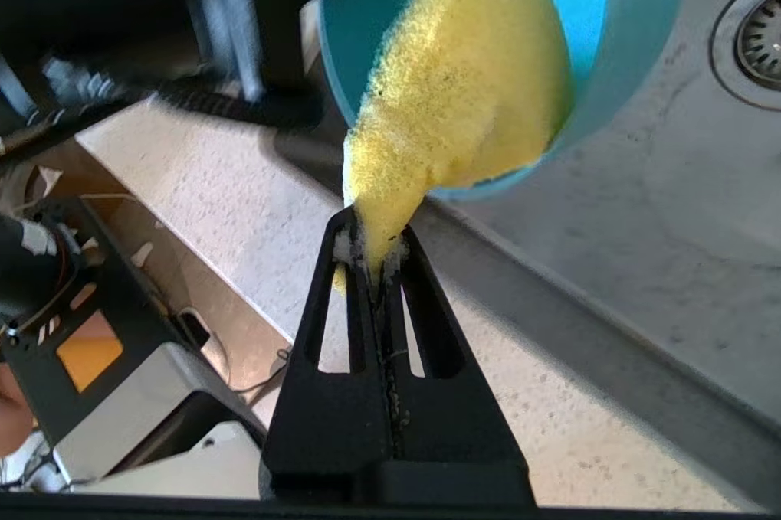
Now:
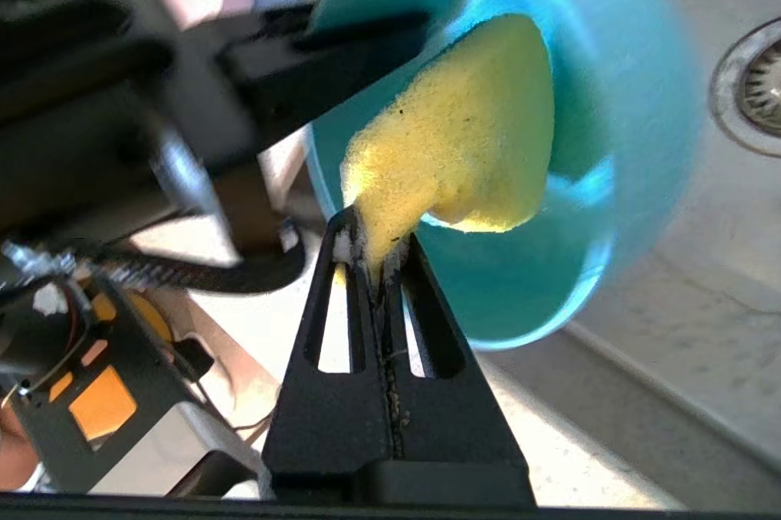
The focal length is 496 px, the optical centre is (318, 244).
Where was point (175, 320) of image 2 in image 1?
[172, 295]
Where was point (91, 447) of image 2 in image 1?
[76, 389]
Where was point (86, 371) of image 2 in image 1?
[74, 315]
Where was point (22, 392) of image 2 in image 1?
[10, 333]
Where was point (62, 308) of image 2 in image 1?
[51, 249]
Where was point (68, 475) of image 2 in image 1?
[53, 415]
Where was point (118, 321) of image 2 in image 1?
[108, 265]
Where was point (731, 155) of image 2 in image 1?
[728, 108]
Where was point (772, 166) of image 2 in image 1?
[769, 119]
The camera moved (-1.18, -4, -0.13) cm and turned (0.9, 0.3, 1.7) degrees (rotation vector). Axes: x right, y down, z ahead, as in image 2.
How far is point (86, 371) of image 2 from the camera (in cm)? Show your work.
In image 1: (74, 315)
Lens distortion: small
Without the rotation = (74, 315) rotated by (-0.9, -0.3, -1.7) degrees = (72, 330)
Parallax in y = 330 - 371 = -41 px
Pixels from centre = 330 - 244 = 86 px
Depth = (focal length · move down - pixels from centre · move ahead) / parallax = (496 · (-4) - 86 · (-0.13)) / (-41) = (-1984 - (-11.18)) / (-41) = -1972.82 / (-41) = 48.1 cm
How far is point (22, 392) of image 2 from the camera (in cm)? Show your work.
In image 1: (10, 333)
Lens distortion: small
Without the rotation = (10, 333) rotated by (-0.9, -0.3, -1.7) degrees = (8, 351)
Parallax in y = 351 - 392 = -41 px
Pixels from centre = 351 - 244 = 107 px
Depth = (focal length · move down - pixels from centre · move ahead) / parallax = (496 · (-4) - 107 · (-0.13)) / (-41) = (-1984 - (-13.91)) / (-41) = -1970.09 / (-41) = 48.1 cm
